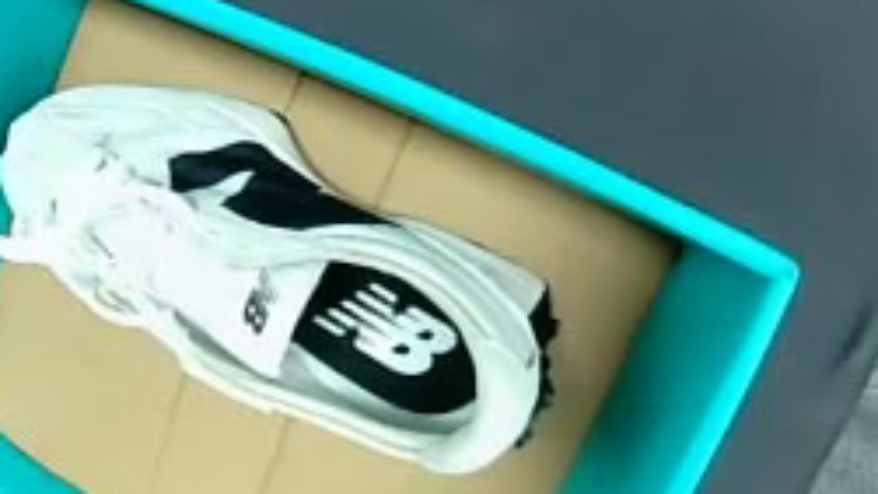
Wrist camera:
**Question:** Cropping steadily from the right border, which object starts losing pixels first: the shoebox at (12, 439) or the shoe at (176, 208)?
**Answer:** The shoe.

**Question:** If you average the pixel positions of the shoebox and the shoe, is the result to the left or right of the shoebox?
**Answer:** Right.

